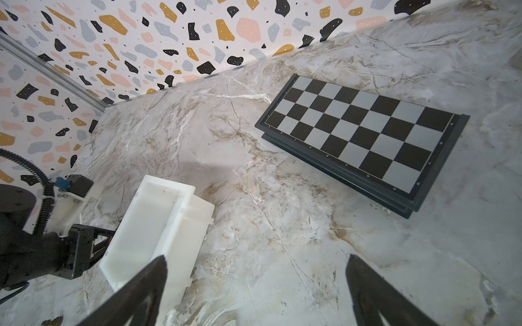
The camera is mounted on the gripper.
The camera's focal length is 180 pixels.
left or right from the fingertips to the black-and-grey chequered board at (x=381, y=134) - Right
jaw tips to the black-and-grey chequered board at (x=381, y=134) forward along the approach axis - 16.7 cm
